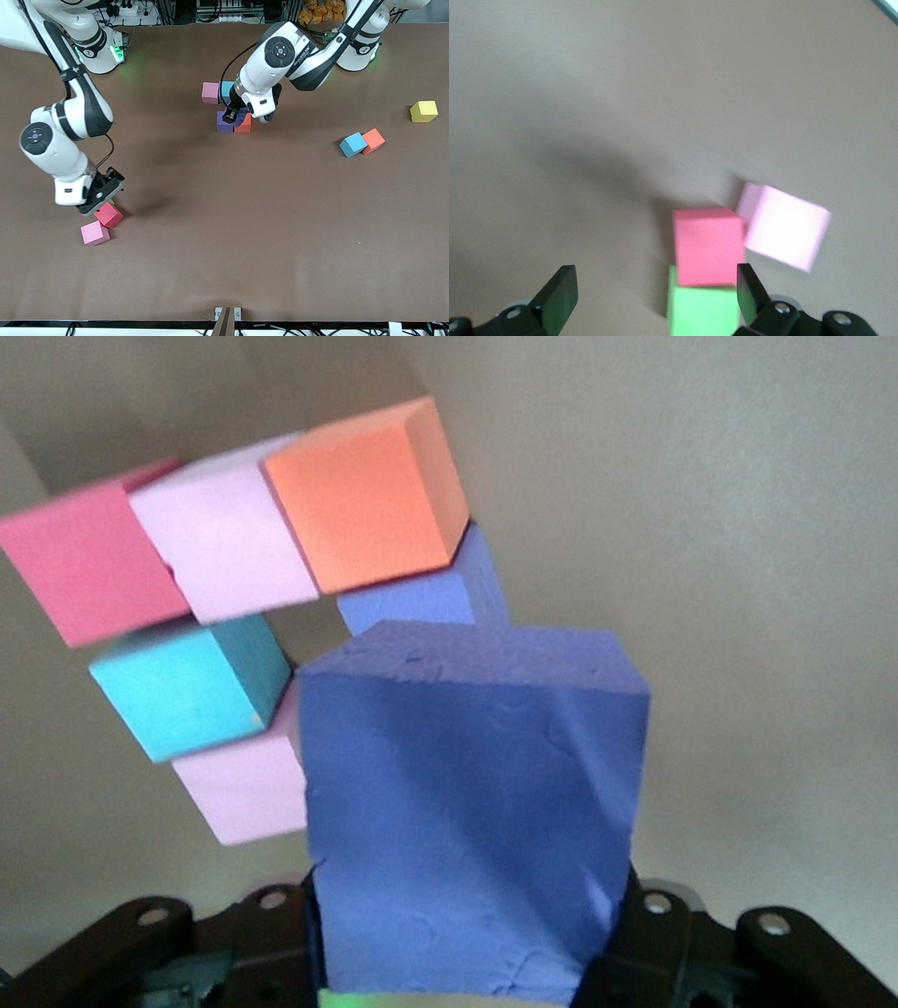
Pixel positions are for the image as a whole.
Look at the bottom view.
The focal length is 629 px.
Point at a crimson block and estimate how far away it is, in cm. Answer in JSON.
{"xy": [89, 563], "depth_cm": 27.0}
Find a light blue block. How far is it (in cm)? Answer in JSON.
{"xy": [187, 685], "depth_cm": 30.0}
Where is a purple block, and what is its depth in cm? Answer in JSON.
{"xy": [469, 815], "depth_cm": 10.8}
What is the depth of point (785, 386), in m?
0.275
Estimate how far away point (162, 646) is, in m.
0.290
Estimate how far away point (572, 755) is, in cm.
10.5
